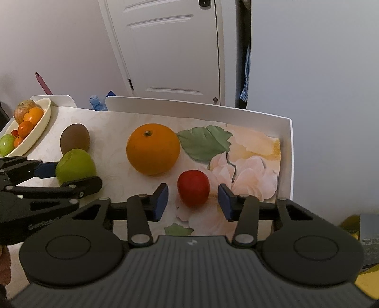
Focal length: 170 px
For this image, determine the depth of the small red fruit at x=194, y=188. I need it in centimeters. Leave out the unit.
15.2
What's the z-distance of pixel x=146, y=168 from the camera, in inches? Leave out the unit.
6.8
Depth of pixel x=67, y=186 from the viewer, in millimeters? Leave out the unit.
128
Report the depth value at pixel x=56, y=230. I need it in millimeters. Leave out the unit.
49
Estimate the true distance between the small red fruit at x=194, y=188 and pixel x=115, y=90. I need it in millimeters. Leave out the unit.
1426
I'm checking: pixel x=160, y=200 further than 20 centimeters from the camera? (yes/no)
no
